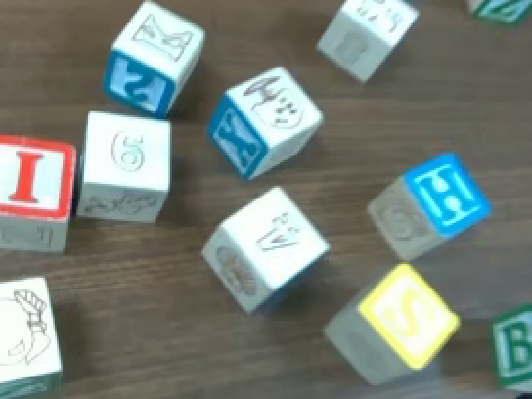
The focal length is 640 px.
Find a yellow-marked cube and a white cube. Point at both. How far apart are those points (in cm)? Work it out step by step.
Yellow-marked cube: at (388, 331), depth: about 22.2 cm
White cube: at (128, 141), depth: about 22.8 cm
Difference across the image: about 11.4 cm
Depth difference = 22.8 - 22.2 = 0.6 cm
Distance = sqrt(difference across the image^2 + depth difference^2) = sqrt(11.4^2 + 0.6^2) = 11.4 cm
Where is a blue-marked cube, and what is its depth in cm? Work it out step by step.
Pixel: (157, 45)
Edge pixels: (128, 104), (175, 16)
Apparent span = sqrt((175 - 128)^2 + (104 - 16)^2) = 100 px
Actual span: about 4.1 cm
Distance = focal length * actual span / apparent span = 640 * 4.1 / 100 = 26.2 cm
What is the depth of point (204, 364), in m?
0.230
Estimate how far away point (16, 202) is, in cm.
20.8
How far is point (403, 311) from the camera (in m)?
0.226
